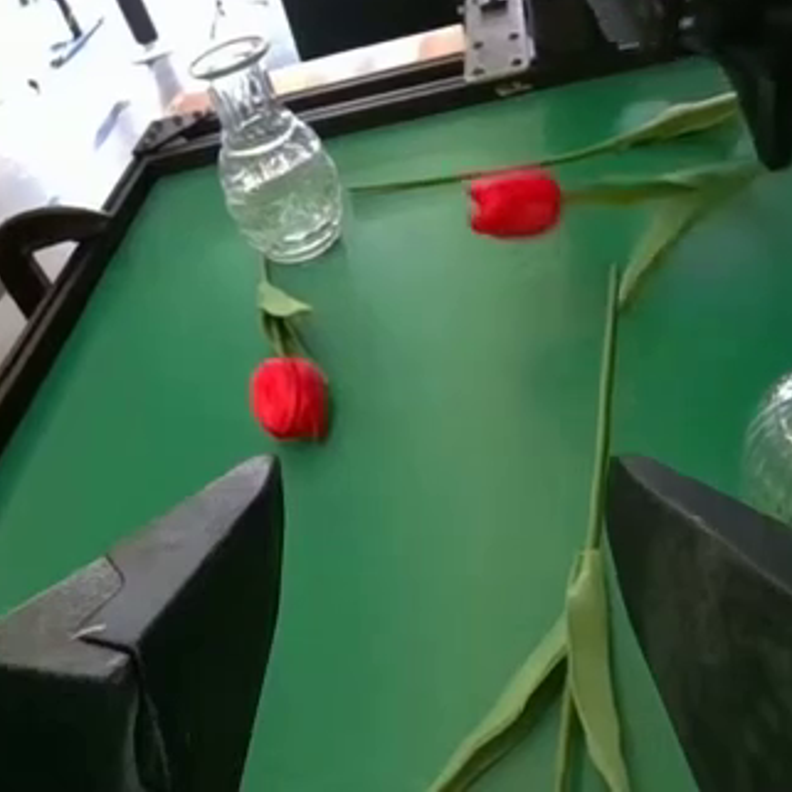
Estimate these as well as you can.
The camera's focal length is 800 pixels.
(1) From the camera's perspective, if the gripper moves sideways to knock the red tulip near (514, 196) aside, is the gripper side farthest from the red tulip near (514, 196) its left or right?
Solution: Left.
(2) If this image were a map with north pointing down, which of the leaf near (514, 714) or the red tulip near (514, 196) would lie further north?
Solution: The leaf.
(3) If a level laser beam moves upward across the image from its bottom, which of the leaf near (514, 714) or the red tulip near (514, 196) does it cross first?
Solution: The leaf.
